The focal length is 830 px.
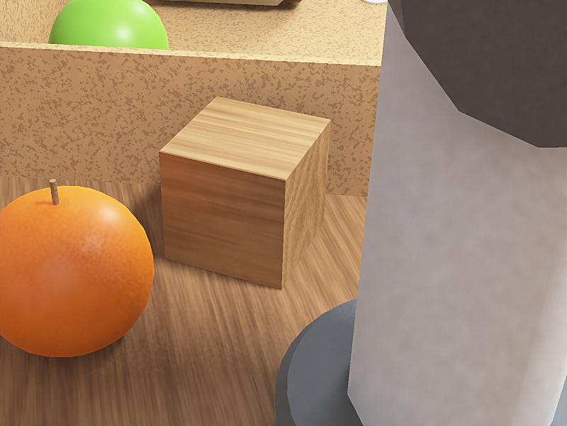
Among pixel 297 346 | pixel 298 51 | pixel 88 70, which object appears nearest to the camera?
pixel 297 346

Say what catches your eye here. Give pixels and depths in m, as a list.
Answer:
- block [244,190]: 0.353 m

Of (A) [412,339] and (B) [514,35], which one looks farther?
(A) [412,339]

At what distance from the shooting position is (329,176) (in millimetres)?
437

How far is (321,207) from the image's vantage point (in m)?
0.41

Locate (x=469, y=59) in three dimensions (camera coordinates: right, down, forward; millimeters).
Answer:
(36, -29, 159)

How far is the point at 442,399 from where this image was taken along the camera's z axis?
0.24m

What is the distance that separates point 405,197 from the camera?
0.21 metres

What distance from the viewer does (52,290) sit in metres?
0.30

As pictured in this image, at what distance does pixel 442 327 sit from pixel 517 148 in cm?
5.8

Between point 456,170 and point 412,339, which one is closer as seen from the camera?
point 456,170

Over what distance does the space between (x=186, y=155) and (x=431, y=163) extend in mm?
174

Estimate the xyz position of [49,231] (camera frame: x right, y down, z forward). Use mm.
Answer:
(-85, 7, 302)

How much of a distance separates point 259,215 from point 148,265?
0.06 m

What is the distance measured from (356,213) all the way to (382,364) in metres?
0.19

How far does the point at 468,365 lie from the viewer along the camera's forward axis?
0.23 metres

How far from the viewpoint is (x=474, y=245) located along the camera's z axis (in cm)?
20.6

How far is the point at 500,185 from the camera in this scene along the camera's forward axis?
0.20m
